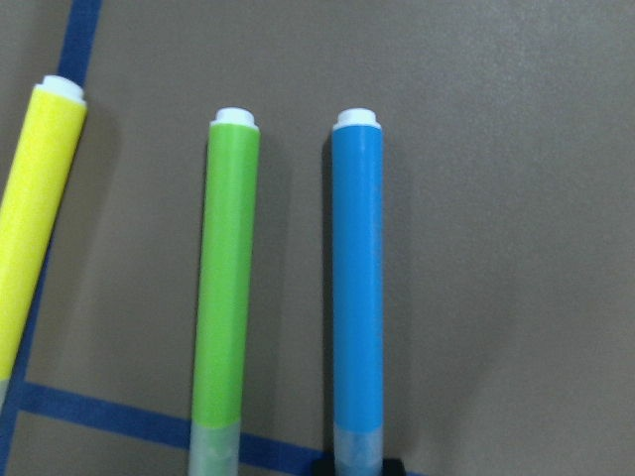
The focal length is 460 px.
### I'm wondering how far pixel (296, 48) is from pixel (67, 132). I need it in inches. Reply in plain English.
Measured point to point, pixel (67, 132) and pixel (296, 48) are 3.1 in apart.

### Pixel (233, 218) is how far from the camera (inches)? Reply in plain English.
Looking through the camera, pixel (233, 218) is about 5.7 in away.

### For this image, determine the depth of pixel (248, 258). I need it in inches. Reply in plain English.
Pixel (248, 258) is at a depth of 5.8 in.

### Work out how far pixel (305, 257) is from the camera's viewpoint. I need it in inches. Reply in plain English.
The distance between the lens and pixel (305, 257) is 6.1 in.

### Quick one: depth of pixel (296, 48) (inches)? Reply in plain English.
The depth of pixel (296, 48) is 6.1 in.

### Please report the distance between the lens and pixel (403, 196). I need it in inches. Reply in plain English.
Along the camera's viewing axis, pixel (403, 196) is 6.1 in out.

### If I'm looking through this camera, how far away is pixel (164, 40) (inches)? Reply in plain English.
In this image, the depth of pixel (164, 40) is roughly 6.2 in.

### How far from pixel (305, 257) is pixel (403, 196) (inches)? Reply in plain English.
Pixel (403, 196) and pixel (305, 257) are 1.5 in apart.

